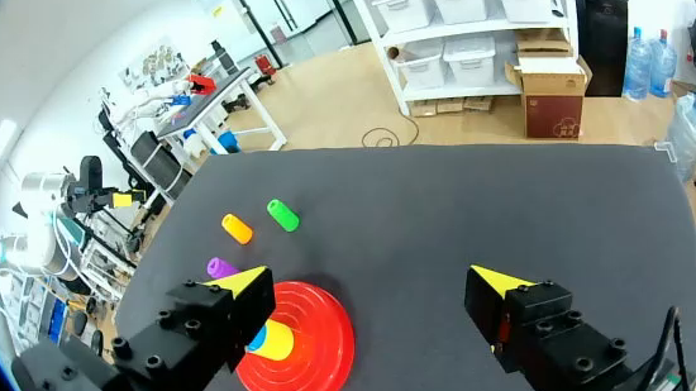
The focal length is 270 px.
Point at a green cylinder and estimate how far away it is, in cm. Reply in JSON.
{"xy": [282, 214], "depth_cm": 40.0}
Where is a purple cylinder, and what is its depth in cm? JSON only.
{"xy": [220, 268], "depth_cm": 34.1}
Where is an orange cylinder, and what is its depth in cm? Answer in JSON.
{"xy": [234, 227], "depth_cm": 41.8}
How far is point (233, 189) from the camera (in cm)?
58.1
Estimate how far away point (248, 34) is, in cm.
374.0
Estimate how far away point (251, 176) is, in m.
0.586
